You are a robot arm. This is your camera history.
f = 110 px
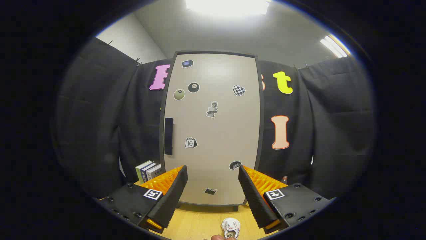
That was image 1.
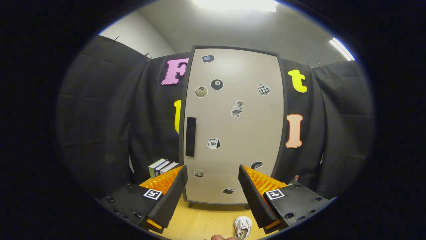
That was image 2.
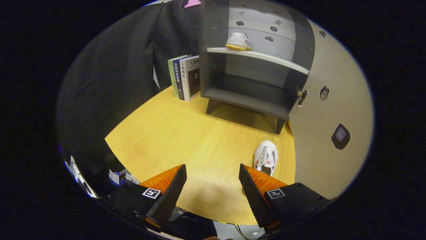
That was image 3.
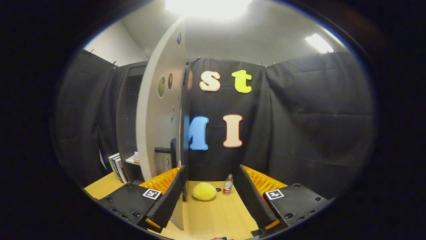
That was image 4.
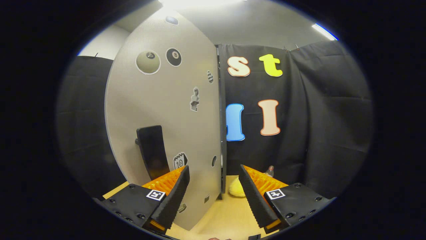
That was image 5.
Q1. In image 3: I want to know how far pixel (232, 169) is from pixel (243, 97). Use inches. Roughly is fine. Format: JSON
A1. {"answer_in": 12}

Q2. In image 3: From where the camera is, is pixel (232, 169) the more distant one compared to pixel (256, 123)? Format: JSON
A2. {"answer": false}

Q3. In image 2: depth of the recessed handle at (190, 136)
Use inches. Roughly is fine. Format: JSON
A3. {"answer_in": 14}

